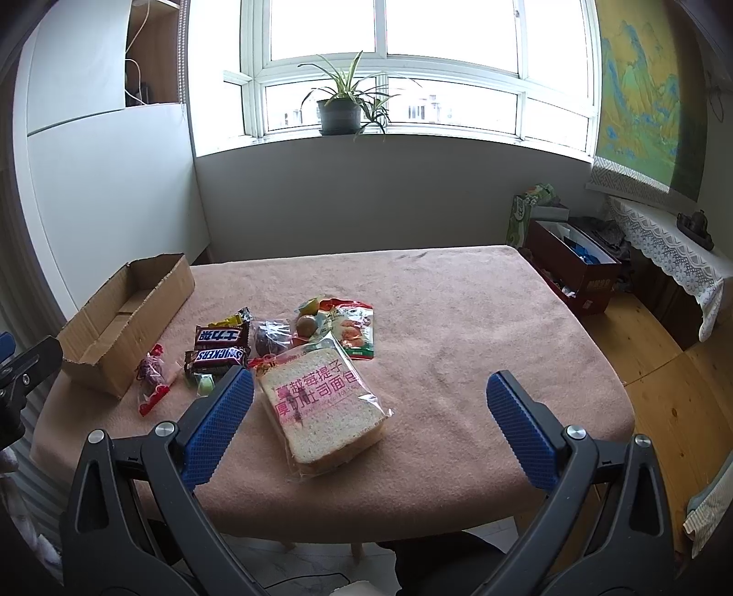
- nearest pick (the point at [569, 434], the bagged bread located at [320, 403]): The point at [569, 434].
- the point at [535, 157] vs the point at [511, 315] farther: The point at [535, 157].
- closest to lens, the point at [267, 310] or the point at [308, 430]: The point at [308, 430].
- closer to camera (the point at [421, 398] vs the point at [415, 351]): The point at [421, 398].
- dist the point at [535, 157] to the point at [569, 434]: 106.2 cm.
